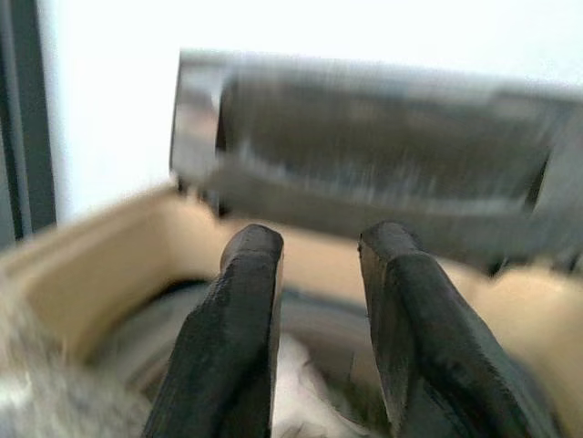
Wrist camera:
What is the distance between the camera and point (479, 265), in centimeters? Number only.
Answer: 33.2
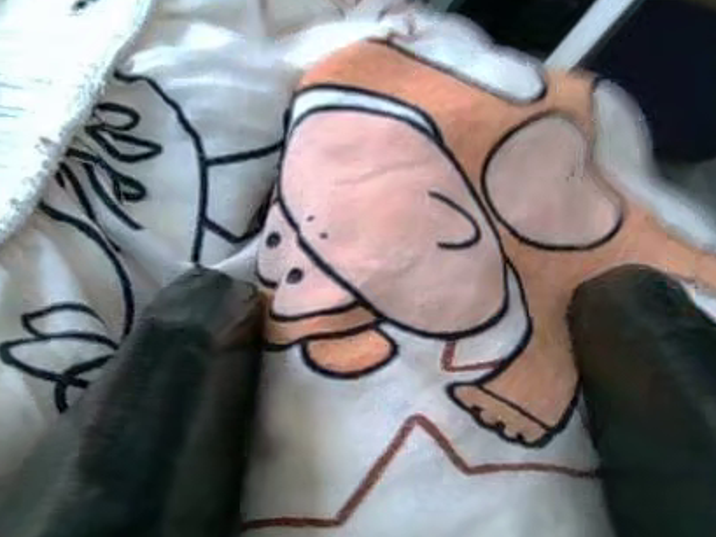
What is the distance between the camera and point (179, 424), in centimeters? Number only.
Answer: 6.4
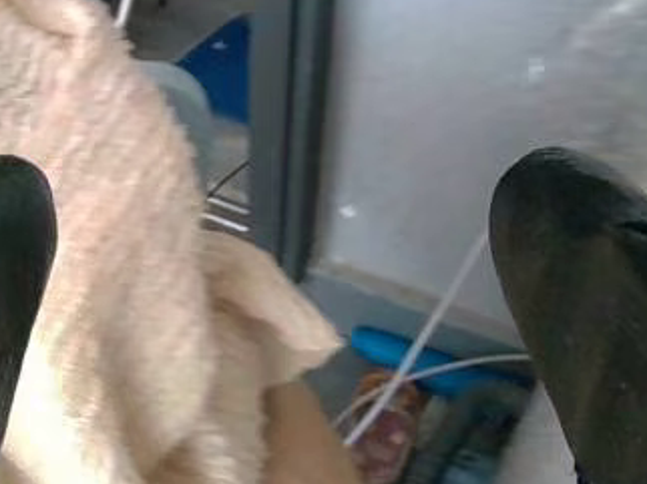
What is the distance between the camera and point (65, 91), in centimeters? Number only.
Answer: 17.7
